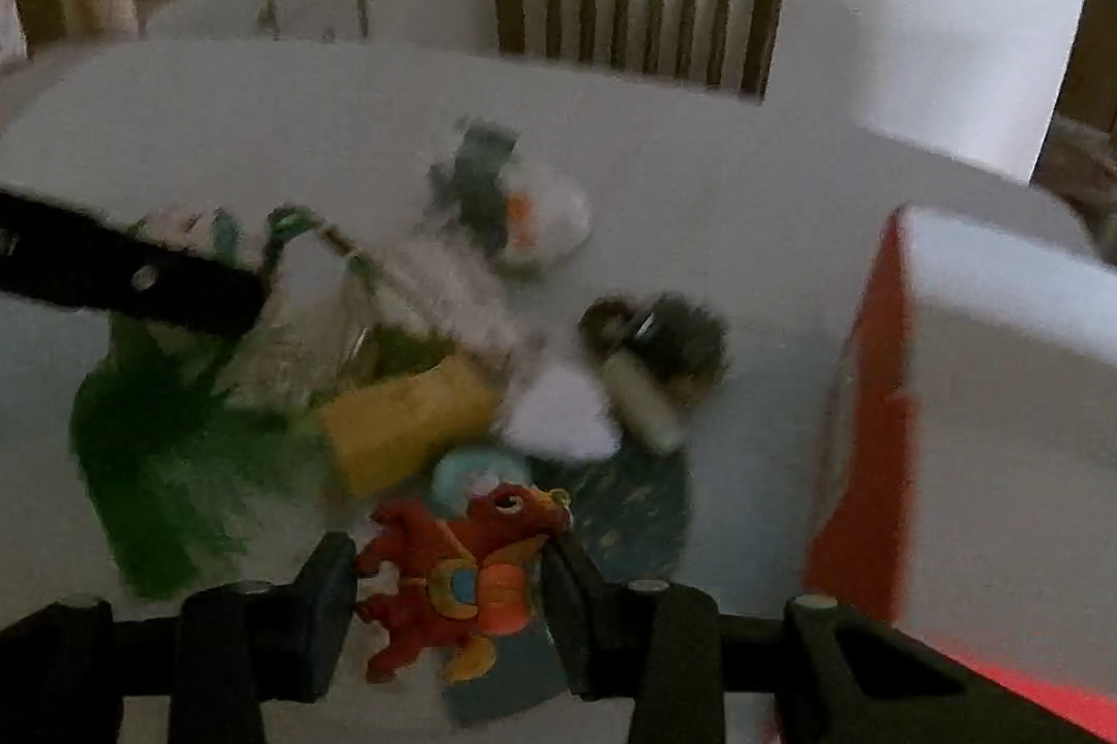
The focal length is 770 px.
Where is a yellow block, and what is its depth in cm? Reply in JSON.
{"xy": [389, 430], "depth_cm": 33.4}
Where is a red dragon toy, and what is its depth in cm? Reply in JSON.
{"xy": [463, 584], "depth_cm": 12.3}
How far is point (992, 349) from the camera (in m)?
0.286
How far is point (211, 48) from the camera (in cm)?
77.1
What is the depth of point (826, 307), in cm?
43.3
